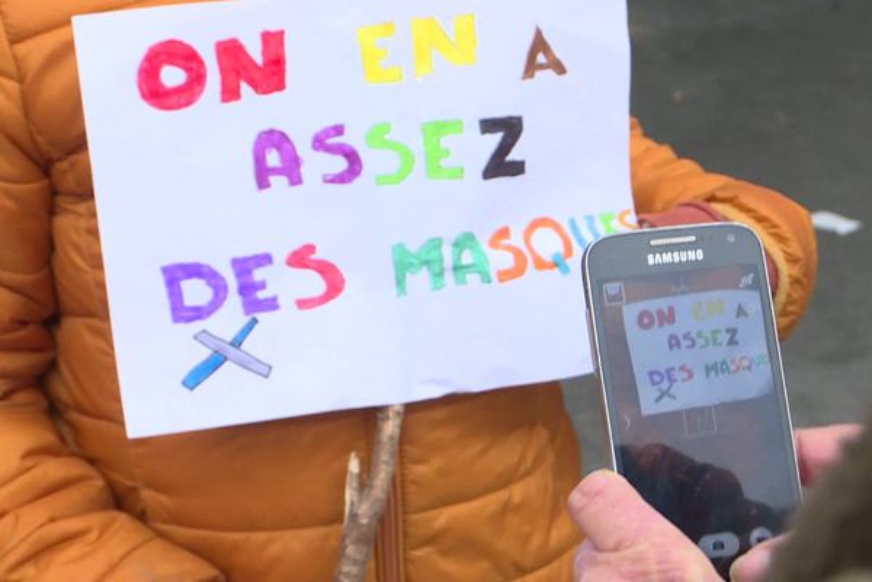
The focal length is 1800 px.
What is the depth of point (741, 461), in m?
1.178
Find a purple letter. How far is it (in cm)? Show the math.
Pixel: (179, 296)
Edge pixels: (162, 269), (218, 307)
Span in pixels = sqrt((218 - 162)**2 + (307 - 269)**2) = 68 px
Real span ~ 4.9 cm
Distance from the camera = focal length * real span / span in pixels = 1800 * 4.9 / 68 = 129.7 cm
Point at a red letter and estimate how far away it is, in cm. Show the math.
Pixel: (249, 67)
Edge pixels: (221, 79), (284, 53)
Span in pixels = sqrt((284 - 221)**2 + (79 - 53)**2) = 68 px
Real span ~ 4.8 cm
Distance from the camera = focal length * real span / span in pixels = 1800 * 4.8 / 68 = 127.1 cm
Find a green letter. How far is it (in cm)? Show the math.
Pixel: (393, 146)
Edge pixels: (377, 124), (401, 181)
Span in pixels = sqrt((401 - 377)**2 + (181 - 124)**2) = 62 px
Real span ~ 4.5 cm
Distance from the camera = focal length * real span / span in pixels = 1800 * 4.5 / 62 = 130.6 cm
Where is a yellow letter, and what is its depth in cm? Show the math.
Pixel: (442, 42)
Edge pixels: (414, 48), (475, 35)
Span in pixels = sqrt((475 - 414)**2 + (48 - 35)**2) = 62 px
Real span ~ 4.6 cm
Distance from the camera = focal length * real span / span in pixels = 1800 * 4.6 / 62 = 133.5 cm
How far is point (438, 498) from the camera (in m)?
1.374
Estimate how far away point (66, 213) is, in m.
1.310
